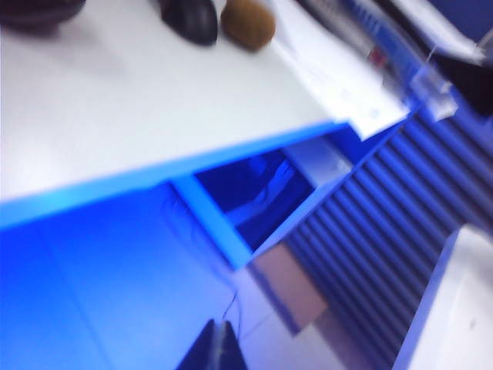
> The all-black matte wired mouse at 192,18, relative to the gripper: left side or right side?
The all-black matte wired mouse at 192,18? left.
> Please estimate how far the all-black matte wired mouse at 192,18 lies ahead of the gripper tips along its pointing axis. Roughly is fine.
Around 352 millimetres forward.
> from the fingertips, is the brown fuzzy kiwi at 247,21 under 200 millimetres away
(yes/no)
No
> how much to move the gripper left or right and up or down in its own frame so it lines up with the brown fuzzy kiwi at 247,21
Go 1 millimetre left and 48 millimetres up.
